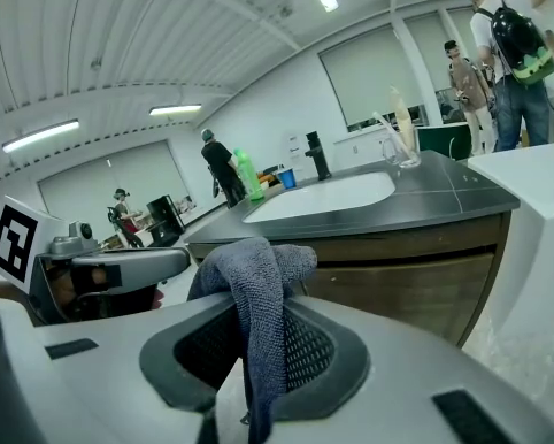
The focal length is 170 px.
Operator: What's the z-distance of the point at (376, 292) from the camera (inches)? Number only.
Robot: 12.2
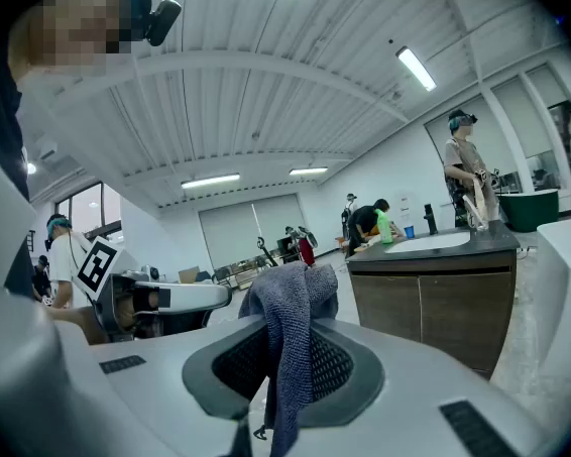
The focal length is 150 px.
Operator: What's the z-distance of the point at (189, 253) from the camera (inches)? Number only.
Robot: 153.7
